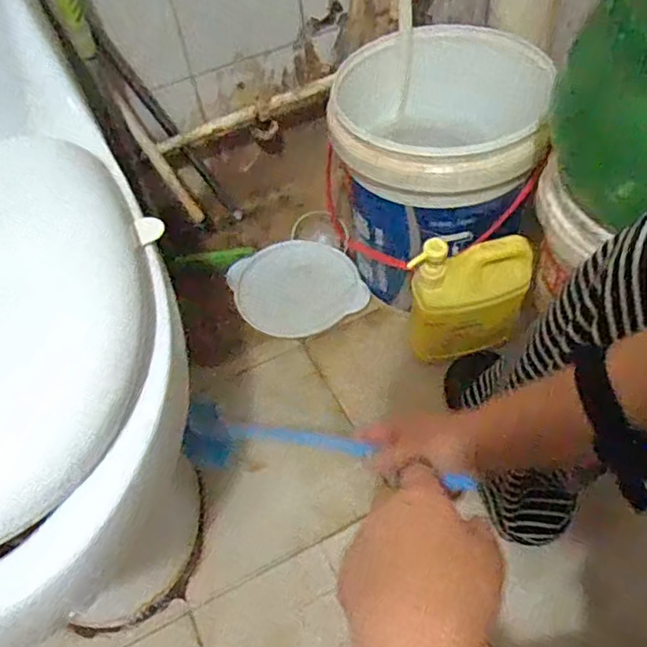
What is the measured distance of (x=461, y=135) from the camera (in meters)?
0.932

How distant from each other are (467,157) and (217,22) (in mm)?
478

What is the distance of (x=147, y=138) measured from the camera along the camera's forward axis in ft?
3.029

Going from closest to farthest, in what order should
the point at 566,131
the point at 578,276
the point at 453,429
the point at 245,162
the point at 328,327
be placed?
the point at 453,429
the point at 578,276
the point at 566,131
the point at 328,327
the point at 245,162

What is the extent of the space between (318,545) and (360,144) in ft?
1.685

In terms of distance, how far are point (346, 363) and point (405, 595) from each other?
704mm

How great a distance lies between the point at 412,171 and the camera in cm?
71.6

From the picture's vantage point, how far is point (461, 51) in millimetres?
853

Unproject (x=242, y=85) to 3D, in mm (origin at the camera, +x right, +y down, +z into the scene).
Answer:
(-133, -394, 992)

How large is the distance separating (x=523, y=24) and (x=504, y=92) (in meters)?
0.345

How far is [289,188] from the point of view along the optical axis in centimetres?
119.1

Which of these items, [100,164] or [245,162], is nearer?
[100,164]

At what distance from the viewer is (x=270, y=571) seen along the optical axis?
0.761 m

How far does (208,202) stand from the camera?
1126mm

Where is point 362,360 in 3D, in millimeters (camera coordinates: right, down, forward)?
(62, 58, 946)

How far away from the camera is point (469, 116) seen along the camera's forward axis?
0.906 meters

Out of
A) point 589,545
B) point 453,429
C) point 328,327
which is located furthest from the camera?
point 328,327

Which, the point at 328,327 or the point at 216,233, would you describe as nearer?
the point at 328,327

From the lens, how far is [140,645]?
0.712m

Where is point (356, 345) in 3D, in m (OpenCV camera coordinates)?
(0.054, 0.036, 0.959)

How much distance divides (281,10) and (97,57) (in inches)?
12.37

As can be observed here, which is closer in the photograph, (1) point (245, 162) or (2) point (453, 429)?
(2) point (453, 429)
